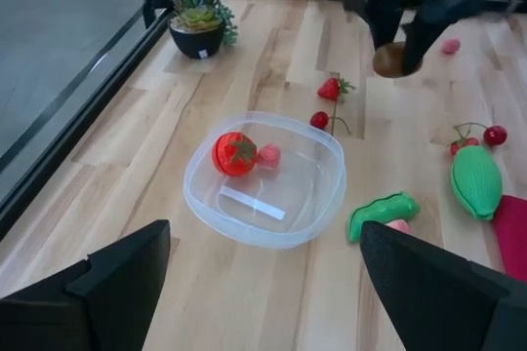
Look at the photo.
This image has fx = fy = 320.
**Is the pink berry at pixel (269, 154) on the gripper's right or left side? Answer in JSON.**
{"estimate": "right"}

**For the red ball at pixel (235, 153), what's the left/right correction for the gripper? In millimetres, please. Answer in JSON. Positive means right.**
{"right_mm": -14}

**Teleop check — nudging the hand 700 millimeters forward, would it still be short of the pink berry at pixel (269, 154)? Answer in JSON.**
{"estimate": false}

**Measured only along the gripper's pointing direction, how far away from the fingertips is the red ball at pixel (235, 153)? In millimetres, please. Answer in JSON.**
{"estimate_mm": 263}

